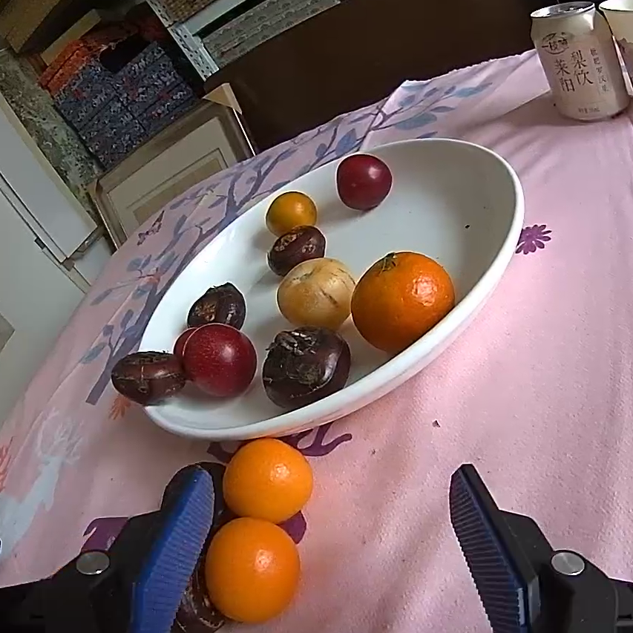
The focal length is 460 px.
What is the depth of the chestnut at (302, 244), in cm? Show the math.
Real size ~ 4.2 cm
Opposite edges: (268, 262), (323, 235)
Apparent size = sqrt((323 - 268)**2 + (262 - 235)**2) = 61 px
Depth = focal length * real size / apparent size = 460 * 4.2 / 61 = 31.7 cm
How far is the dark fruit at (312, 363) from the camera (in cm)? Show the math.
Real size ~ 4.2 cm
Opposite edges: (261, 376), (350, 355)
Apparent size = sqrt((350 - 261)**2 + (376 - 355)**2) = 91 px
Depth = focal length * real size / apparent size = 460 * 4.2 / 91 = 21.2 cm
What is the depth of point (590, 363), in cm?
16.2
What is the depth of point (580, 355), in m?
0.17
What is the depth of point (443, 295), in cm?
18.3
